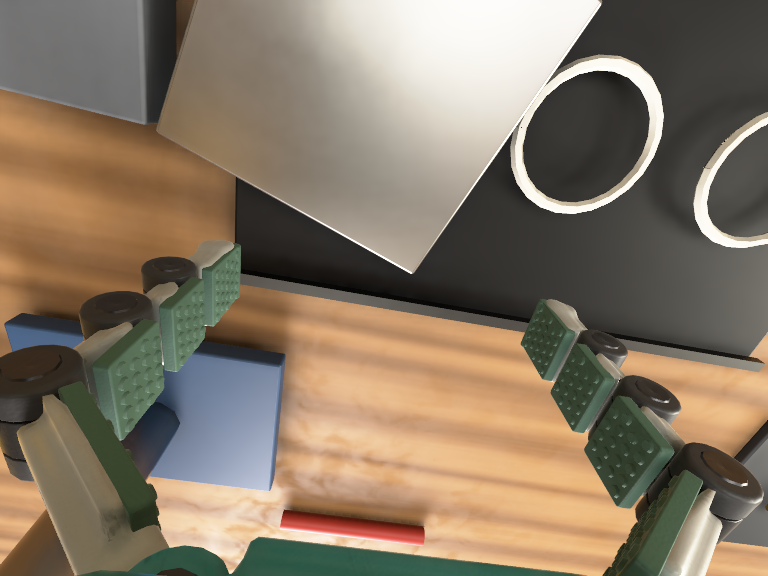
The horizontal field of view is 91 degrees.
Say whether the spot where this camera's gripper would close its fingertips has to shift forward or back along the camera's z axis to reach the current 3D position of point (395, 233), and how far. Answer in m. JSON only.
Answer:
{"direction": "forward", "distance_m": 0.042}

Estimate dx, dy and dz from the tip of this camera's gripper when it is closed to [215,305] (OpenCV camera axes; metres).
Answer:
(-0.059, 0.002, -0.023)

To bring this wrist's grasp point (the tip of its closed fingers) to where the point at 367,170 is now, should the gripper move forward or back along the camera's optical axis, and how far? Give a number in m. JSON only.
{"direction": "forward", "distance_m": 0.028}

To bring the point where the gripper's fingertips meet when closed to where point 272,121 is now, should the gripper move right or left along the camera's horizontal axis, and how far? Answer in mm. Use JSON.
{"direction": "left", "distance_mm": 52}

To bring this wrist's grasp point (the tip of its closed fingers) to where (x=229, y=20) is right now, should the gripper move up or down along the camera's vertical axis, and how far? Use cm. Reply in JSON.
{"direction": "up", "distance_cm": 11.1}

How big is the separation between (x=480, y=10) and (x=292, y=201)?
0.371ft

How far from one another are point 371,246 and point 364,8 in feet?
0.330

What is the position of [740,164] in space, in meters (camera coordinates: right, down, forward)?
(0.185, -0.064, 0.196)

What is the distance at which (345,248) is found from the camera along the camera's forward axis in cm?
21.7

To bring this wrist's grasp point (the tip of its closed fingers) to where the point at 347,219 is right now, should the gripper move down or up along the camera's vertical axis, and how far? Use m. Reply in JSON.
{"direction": "up", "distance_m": 0.038}

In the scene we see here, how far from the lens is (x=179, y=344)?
0.105 metres

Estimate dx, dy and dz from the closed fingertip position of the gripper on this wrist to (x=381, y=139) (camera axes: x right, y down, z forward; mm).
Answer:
(-3, -71, 22)

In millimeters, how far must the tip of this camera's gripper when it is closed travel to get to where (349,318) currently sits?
107

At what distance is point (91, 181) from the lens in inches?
8.35

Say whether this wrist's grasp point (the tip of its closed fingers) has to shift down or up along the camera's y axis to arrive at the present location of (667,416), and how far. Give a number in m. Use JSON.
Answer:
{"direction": "down", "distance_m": 0.030}

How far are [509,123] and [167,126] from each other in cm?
15.3

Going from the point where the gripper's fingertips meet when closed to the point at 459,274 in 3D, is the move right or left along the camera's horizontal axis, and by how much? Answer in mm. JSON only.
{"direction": "right", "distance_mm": 43}

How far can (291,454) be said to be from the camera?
12.30 inches

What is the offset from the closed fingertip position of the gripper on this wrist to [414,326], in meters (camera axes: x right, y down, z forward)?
(0.018, 0.023, 0.106)

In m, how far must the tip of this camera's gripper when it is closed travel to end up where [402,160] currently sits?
0.068
